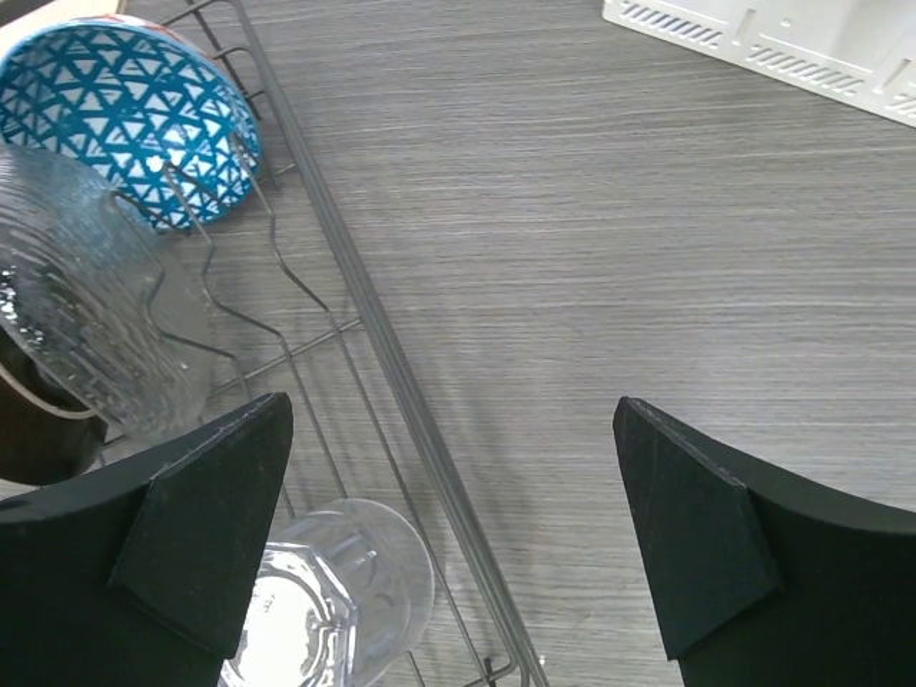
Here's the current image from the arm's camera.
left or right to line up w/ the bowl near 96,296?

To grasp the bowl near 96,296, the jaws have to slide left.

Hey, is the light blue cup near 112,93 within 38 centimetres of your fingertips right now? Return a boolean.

true

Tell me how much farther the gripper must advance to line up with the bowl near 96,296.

The axial distance from the jaws to the bowl near 96,296 is 0.08 metres.

